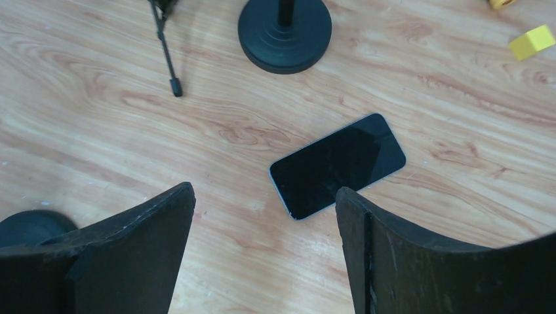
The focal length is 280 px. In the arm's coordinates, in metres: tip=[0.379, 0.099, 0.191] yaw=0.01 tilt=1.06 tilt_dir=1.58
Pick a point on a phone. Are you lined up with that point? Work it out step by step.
Phone: pixel (358, 155)
Spot straight below the gripper: (270, 199)
Offset right in the image ≈ 0.098 m
Offset up in the image ≈ 0.048 m
Image right, in the arm's axes = (cos(yaw), sin(yaw)) = (cos(0.01), sin(0.01)) = (1.000, 0.010)
Image up, in the arm's axes = (-sin(yaw), cos(yaw)) = (-0.010, 1.000)
Move = offset right · image right + offset up · image up = 0.098 · (1.000, 0.010) + 0.048 · (-0.010, 1.000) = (0.098, 0.049) m
New position = tip + move = (0.379, 0.099) + (0.098, 0.049) = (0.477, 0.148) m
Distance to move = √(0.098² + 0.049²) = 0.110 m
Lined up (within 0.02 m)? 0.110 ≥ 0.02, so no
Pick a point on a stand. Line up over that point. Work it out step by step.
Stand: pixel (284, 26)
Spot straight below the gripper: (270, 199)
Offset right in the image ≈ 0.017 m
Offset up in the image ≈ 0.196 m
Image right, in the arm's axes = (cos(yaw), sin(yaw)) = (cos(0.01), sin(0.01)) = (1.000, 0.010)
Image up, in the arm's axes = (-sin(yaw), cos(yaw)) = (-0.010, 1.000)
Move = offset right · image right + offset up · image up = 0.017 · (1.000, 0.010) + 0.196 · (-0.010, 1.000) = (0.015, 0.196) m
New position = tip + move = (0.379, 0.099) + (0.015, 0.196) = (0.394, 0.295) m
Distance to move = √(0.015² + 0.196²) = 0.197 m
Lined up to begin with (within 0.02 m)? 0.197 ≥ 0.02, so no
